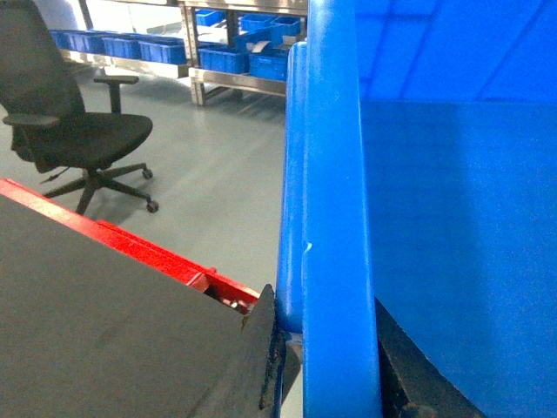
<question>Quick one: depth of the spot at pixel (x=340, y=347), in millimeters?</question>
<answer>69 millimeters.</answer>
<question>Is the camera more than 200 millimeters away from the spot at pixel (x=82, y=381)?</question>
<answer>Yes.</answer>
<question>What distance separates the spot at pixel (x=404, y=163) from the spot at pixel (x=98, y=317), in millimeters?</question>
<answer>375 millimeters.</answer>
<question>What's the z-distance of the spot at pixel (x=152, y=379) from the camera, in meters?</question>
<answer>0.369 meters.</answer>
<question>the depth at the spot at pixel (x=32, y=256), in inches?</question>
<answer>19.9 inches.</answer>
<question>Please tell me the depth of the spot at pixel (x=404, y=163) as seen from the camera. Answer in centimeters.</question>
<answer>27.5 centimeters.</answer>
